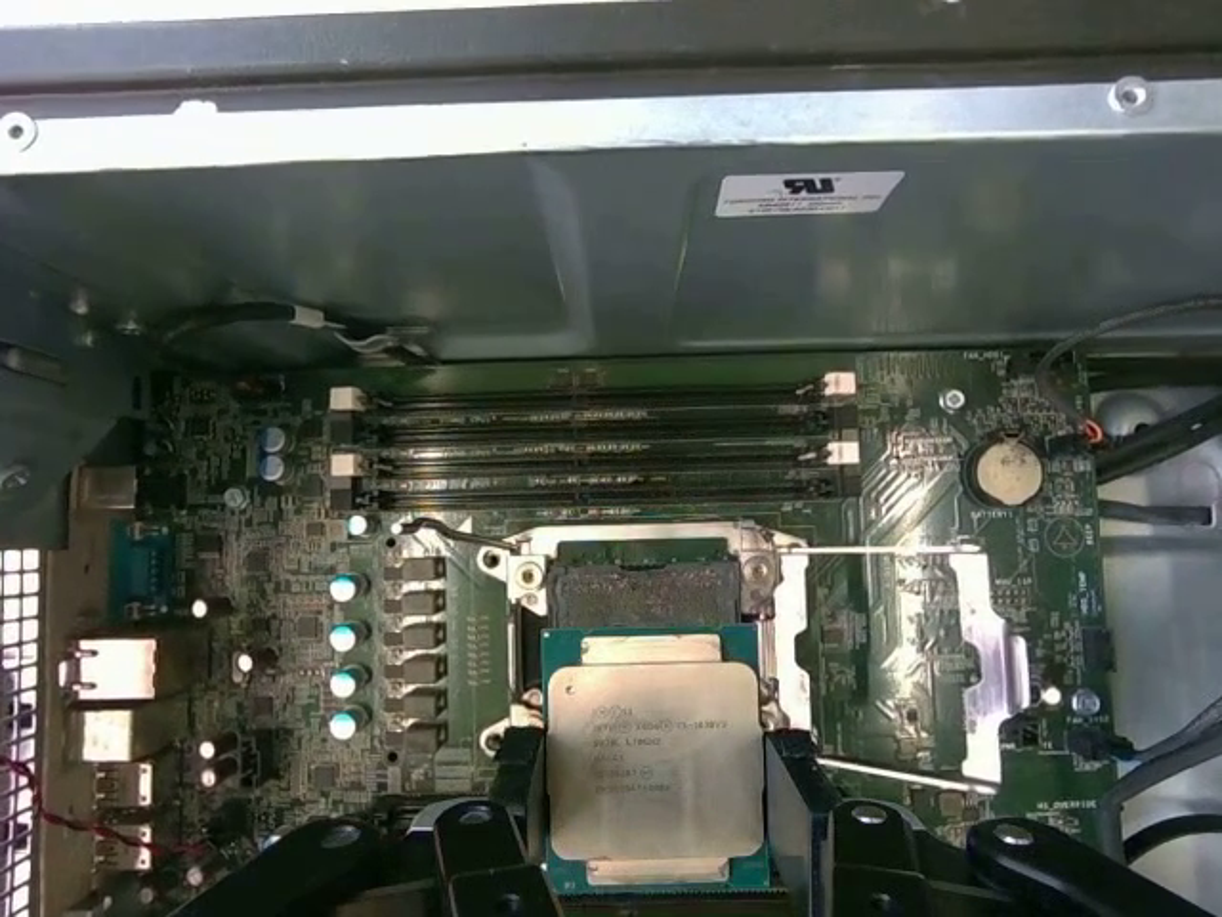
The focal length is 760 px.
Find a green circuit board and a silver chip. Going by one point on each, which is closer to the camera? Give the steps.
Green circuit board: at (888, 663), depth: about 23.2 cm
Silver chip: at (655, 746), depth: about 15.3 cm
Comparison: 15.3 < 23.2
Closer: silver chip
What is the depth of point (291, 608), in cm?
23.7
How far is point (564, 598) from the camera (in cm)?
23.3
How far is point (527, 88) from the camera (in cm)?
9.3
